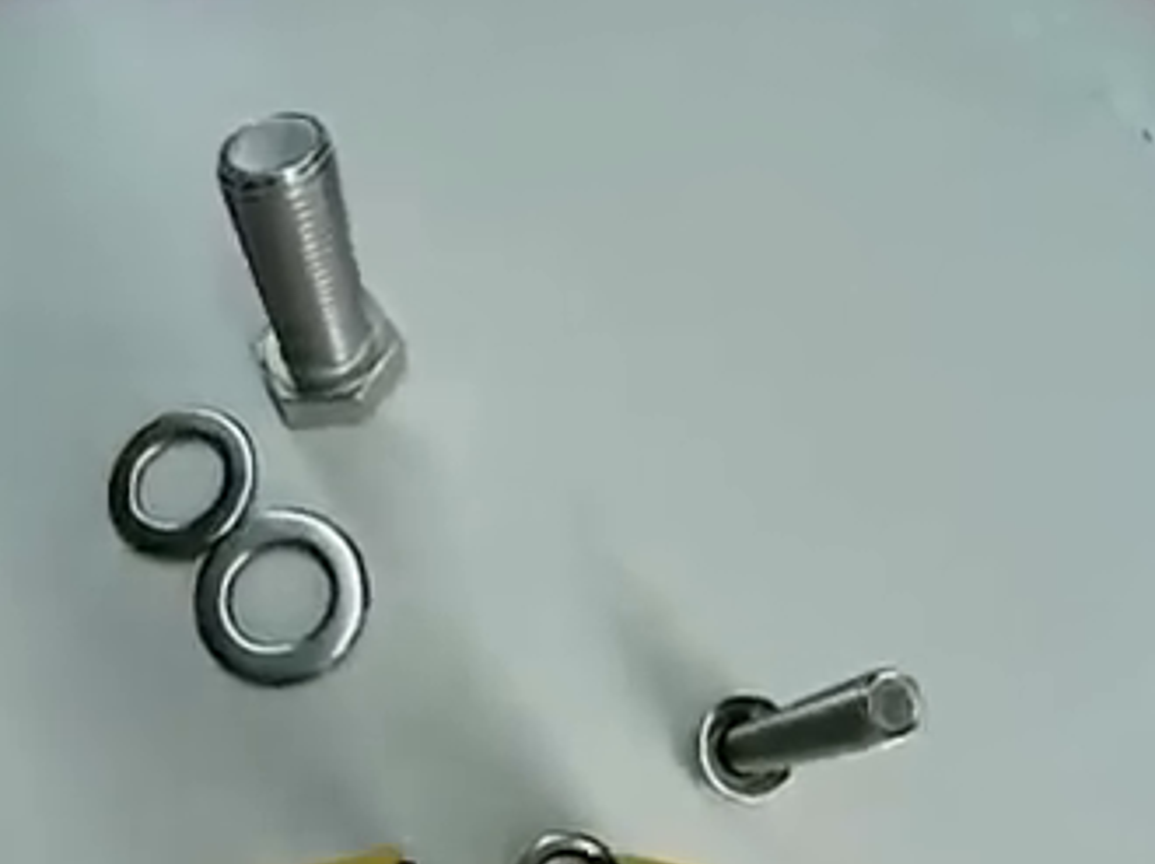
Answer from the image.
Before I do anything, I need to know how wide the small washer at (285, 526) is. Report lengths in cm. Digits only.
3.5

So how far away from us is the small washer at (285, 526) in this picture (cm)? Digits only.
14.9

